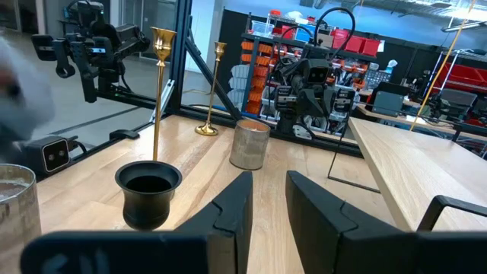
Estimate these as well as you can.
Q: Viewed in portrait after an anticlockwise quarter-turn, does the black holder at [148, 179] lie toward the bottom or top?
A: bottom
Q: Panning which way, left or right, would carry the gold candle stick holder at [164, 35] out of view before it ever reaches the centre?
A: right
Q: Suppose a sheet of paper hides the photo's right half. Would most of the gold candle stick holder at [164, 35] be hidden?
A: no
